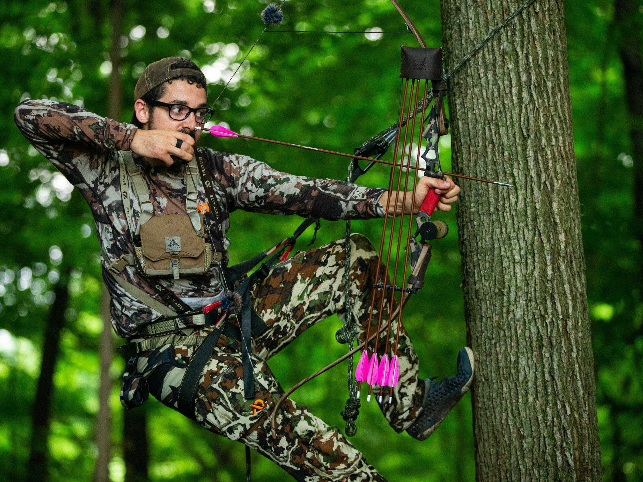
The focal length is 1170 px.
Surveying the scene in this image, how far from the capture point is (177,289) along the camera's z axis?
203 inches

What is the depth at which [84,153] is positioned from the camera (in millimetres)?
5154

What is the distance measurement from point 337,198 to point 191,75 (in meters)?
0.95

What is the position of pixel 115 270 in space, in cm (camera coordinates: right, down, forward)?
(-89, 13, 505)

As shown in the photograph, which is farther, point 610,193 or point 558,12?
point 610,193

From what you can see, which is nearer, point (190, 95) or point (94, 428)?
point (190, 95)

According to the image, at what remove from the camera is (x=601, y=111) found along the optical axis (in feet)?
36.9

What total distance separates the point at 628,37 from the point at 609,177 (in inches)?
79.1

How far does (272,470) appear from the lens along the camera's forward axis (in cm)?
2358

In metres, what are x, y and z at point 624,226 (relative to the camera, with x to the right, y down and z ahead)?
(2.68, -0.13, 10.40)

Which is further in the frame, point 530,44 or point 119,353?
point 119,353

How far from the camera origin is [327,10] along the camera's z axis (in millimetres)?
11142

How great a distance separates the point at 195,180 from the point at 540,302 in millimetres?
1620

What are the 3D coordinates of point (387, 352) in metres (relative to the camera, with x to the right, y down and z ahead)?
(0.29, 0.49, 5.11)

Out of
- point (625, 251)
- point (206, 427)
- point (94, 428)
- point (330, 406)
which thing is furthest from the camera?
point (94, 428)

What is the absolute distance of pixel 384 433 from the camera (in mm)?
21330

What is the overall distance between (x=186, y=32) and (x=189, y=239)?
21.1ft

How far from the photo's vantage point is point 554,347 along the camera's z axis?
4.86 m

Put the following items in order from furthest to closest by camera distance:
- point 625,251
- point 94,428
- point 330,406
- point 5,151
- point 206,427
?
point 94,428
point 330,406
point 5,151
point 625,251
point 206,427

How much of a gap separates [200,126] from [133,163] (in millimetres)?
345

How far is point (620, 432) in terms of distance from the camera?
1182 cm

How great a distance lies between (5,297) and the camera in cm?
1513

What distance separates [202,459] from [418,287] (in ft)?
62.0
